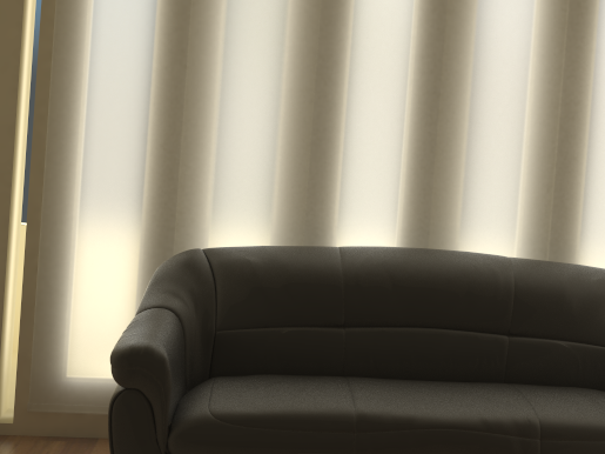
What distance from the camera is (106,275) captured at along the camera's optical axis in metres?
4.58

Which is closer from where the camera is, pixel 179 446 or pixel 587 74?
pixel 179 446

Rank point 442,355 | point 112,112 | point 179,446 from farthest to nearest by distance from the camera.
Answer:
point 112,112
point 442,355
point 179,446

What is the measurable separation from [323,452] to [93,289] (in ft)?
4.77

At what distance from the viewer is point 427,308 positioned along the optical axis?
4207mm

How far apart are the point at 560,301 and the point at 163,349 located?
165 cm

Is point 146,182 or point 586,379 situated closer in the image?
point 586,379

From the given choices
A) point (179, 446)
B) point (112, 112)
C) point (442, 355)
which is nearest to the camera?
point (179, 446)

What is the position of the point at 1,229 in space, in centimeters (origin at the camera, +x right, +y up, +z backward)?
(-126, -1, -456)

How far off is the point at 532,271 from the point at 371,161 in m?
0.85

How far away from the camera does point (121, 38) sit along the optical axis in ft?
14.7

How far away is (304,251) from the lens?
170 inches

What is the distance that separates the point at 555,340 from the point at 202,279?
145cm

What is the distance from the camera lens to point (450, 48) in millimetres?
4512

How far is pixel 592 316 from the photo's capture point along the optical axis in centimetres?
425

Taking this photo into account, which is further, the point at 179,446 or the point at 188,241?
the point at 188,241

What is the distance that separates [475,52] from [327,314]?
1.34m

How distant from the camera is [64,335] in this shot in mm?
4600

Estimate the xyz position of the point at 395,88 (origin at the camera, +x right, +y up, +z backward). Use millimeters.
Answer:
(405, 605, -4528)

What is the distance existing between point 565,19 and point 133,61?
190 cm

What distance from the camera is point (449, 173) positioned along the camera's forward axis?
4577 mm

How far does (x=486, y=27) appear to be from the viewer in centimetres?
451

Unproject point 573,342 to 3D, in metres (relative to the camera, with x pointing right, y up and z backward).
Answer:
(1.11, -0.48, -4.24)
